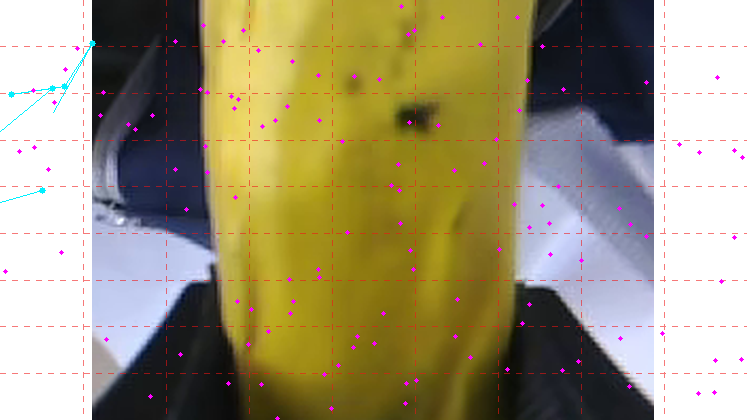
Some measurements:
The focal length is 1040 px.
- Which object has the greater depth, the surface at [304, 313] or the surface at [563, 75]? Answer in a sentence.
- Between the surface at [563, 75] and the surface at [304, 313], the one that lies farther from the camera is the surface at [563, 75].
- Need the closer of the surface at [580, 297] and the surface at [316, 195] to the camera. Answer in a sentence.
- When the surface at [580, 297] and the surface at [316, 195] are compared by distance to the camera, the closer is the surface at [316, 195].
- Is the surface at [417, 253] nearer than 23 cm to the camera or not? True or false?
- True.
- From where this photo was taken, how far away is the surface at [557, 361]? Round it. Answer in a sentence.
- Relative to the camera, the surface at [557, 361] sits at a depth of 10 cm.
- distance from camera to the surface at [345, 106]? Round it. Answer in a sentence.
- In this image, the depth of the surface at [345, 106] is roughly 9 cm.
